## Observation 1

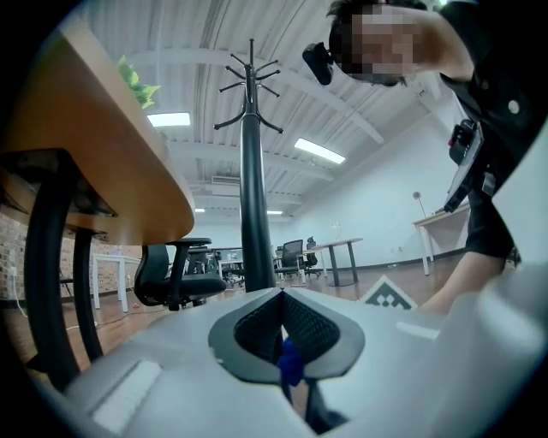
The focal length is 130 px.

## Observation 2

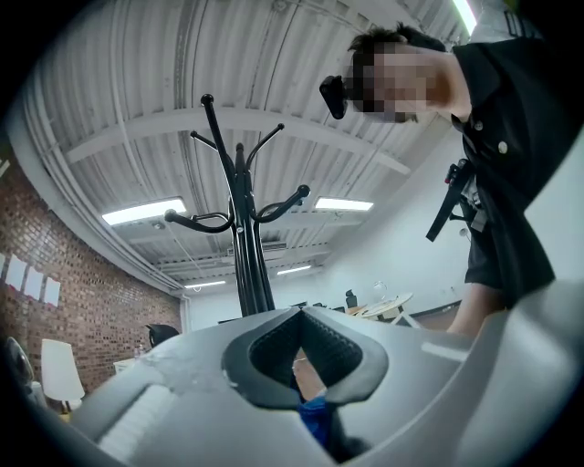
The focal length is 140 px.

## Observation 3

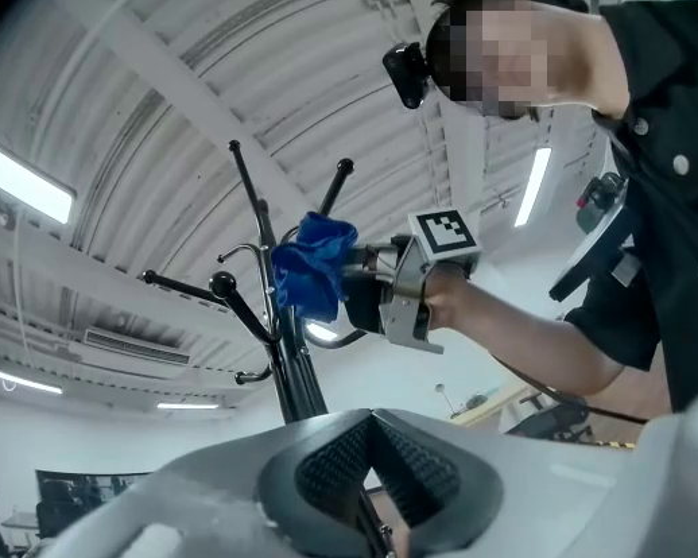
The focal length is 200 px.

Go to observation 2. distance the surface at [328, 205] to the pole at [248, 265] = 1.9 m.
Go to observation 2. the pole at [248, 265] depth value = 0.2 m.
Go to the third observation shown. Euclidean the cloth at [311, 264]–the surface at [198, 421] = 5.7 m.
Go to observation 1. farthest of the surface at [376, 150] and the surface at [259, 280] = The surface at [376, 150].
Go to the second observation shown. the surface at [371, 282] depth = 3.4 m.
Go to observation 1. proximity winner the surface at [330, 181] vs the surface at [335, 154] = The surface at [335, 154].
